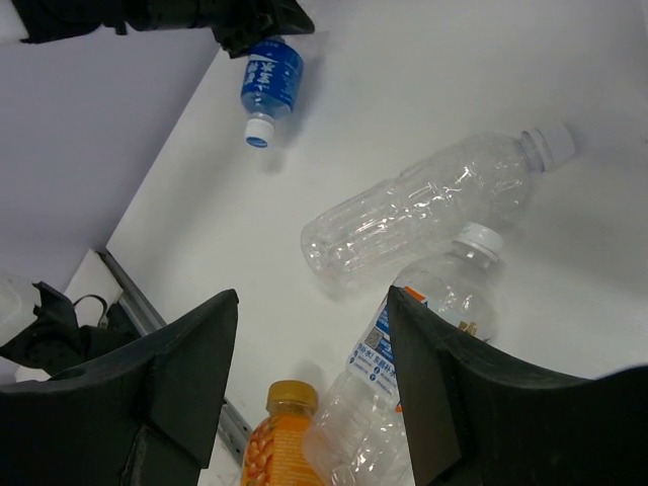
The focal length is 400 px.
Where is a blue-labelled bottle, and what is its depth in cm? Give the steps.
Location: (275, 66)
Opposite edges: (257, 147), (281, 38)
Size in pixels = √((281 − 257)² + (147 − 38)²) = 112 px
Physical size ≈ 12.2 cm
Distance from the camera = focal length × physical size ÷ size in pixels = 400 × 12.2 ÷ 112 = 43.6 cm
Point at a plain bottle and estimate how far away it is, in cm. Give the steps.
Location: (478, 179)
Opposite edges: (308, 265), (571, 139)
Size in pixels = √((571 − 308)² + (265 − 139)²) = 292 px
Physical size ≈ 21.1 cm
Distance from the camera = focal length × physical size ÷ size in pixels = 400 × 21.1 ÷ 292 = 28.9 cm
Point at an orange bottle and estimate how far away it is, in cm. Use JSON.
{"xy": [275, 461], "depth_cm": 27.5}
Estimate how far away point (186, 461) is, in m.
0.095
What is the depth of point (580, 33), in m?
0.318
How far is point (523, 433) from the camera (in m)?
0.053
